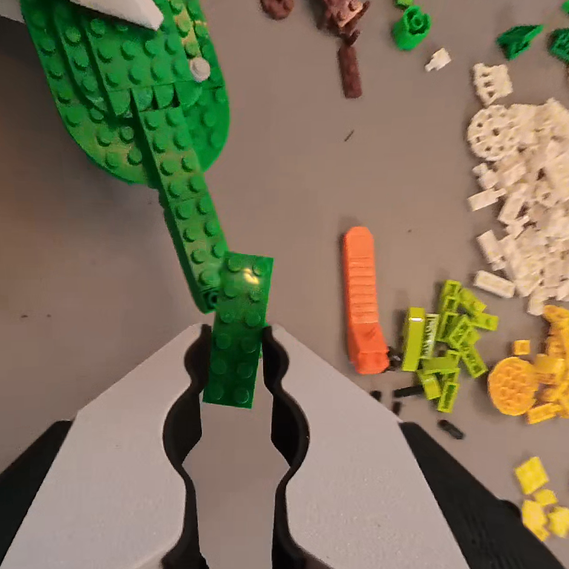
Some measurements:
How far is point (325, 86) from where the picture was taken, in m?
About 0.271 m

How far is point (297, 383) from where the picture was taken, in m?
About 0.105 m

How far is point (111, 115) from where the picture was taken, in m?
About 0.175 m

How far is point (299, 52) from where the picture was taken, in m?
About 0.269 m

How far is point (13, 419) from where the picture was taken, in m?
About 0.186 m

